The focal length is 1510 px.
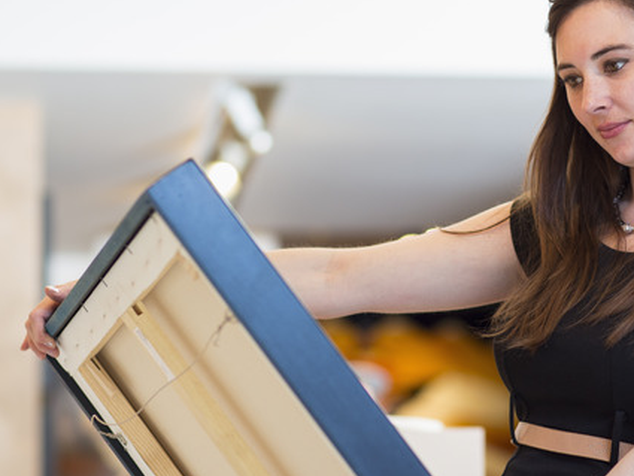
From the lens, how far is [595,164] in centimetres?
163

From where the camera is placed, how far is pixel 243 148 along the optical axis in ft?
24.3

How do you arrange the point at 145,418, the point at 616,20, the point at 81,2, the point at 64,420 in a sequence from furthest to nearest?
the point at 64,420
the point at 81,2
the point at 616,20
the point at 145,418

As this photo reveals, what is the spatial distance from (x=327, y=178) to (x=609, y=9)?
679 centimetres

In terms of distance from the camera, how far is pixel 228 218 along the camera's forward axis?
3.11ft

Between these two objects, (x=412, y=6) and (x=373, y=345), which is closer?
(x=412, y=6)

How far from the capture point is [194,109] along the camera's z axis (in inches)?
265

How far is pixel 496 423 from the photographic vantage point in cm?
1111

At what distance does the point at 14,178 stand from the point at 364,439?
5.86 metres

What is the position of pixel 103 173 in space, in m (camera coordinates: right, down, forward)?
(-1.12, -0.34, 7.98)

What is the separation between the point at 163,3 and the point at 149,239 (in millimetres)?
5171

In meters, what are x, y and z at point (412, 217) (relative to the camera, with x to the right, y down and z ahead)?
(0.59, -0.13, 9.33)

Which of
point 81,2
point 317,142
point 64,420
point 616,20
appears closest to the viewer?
point 616,20

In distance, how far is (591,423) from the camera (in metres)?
1.44

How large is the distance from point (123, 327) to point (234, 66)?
500 centimetres

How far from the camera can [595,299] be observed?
1.46 metres

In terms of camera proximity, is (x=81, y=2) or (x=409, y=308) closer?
(x=409, y=308)

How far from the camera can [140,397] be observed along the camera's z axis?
4.01 feet

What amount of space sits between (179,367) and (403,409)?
1056 centimetres

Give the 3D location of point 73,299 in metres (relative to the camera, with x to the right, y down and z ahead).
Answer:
(-0.19, 0.05, 1.17)

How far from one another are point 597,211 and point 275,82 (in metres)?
4.82

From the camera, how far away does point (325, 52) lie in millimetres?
6130

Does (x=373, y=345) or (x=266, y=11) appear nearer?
(x=266, y=11)
